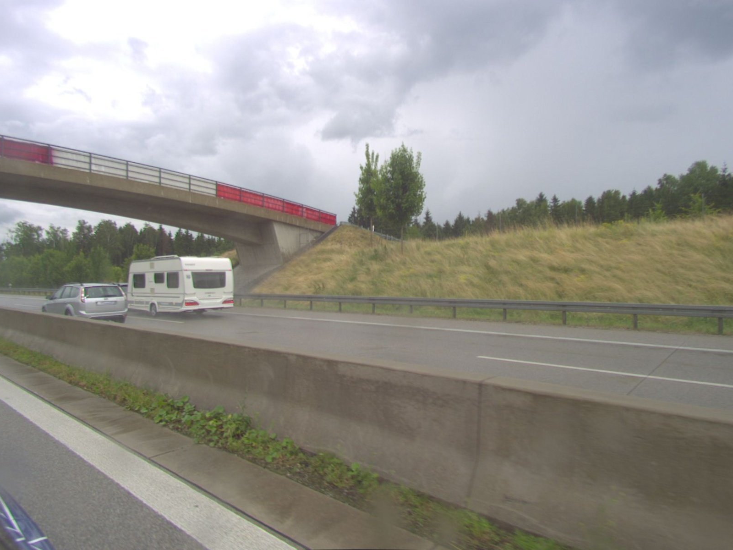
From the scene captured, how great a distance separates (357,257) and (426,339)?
1953 centimetres

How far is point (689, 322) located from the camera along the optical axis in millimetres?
14807

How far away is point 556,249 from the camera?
2218 centimetres

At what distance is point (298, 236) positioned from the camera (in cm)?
3699

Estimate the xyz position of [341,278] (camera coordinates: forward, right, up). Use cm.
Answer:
(2866, -160, -22)

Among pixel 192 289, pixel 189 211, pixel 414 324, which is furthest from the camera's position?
pixel 189 211

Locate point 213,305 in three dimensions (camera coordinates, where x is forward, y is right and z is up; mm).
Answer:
(16302, -5460, -1042)

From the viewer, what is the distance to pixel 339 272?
97.0ft

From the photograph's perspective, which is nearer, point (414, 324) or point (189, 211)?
point (414, 324)

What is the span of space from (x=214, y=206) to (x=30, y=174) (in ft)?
34.8

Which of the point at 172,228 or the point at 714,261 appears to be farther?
the point at 172,228

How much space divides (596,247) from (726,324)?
24.4ft

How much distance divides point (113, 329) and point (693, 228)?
22.3 m

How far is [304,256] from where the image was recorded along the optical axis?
35.1 meters

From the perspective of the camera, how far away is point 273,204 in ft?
117

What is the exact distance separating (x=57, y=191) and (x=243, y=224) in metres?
12.7

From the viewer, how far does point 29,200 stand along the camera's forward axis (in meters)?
25.1

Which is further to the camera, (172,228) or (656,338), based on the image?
(172,228)

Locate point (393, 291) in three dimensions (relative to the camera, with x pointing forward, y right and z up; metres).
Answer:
(24.54, 1.45, -0.84)

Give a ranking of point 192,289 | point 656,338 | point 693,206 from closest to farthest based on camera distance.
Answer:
point 656,338 < point 192,289 < point 693,206

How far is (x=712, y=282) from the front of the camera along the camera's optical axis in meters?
16.3

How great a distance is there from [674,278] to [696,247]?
2.36 m

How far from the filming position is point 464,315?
66.3 ft
